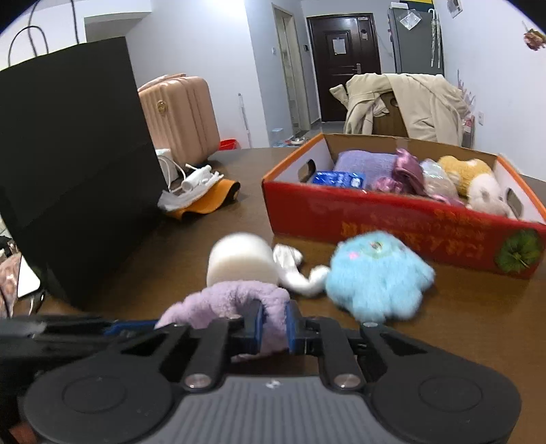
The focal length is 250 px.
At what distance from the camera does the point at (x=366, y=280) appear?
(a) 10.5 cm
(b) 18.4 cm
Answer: (b) 18.4 cm
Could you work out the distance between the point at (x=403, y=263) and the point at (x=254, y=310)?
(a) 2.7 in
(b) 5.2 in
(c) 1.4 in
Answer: (b) 5.2 in
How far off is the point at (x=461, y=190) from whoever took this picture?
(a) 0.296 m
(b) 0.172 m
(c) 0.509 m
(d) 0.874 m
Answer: (a) 0.296 m
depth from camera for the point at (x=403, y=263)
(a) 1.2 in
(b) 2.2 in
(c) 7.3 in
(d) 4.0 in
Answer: (c) 7.3 in
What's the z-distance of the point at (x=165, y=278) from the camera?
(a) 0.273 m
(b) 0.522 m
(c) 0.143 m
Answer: (a) 0.273 m
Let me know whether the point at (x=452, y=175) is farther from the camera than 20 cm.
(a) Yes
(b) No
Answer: (a) Yes
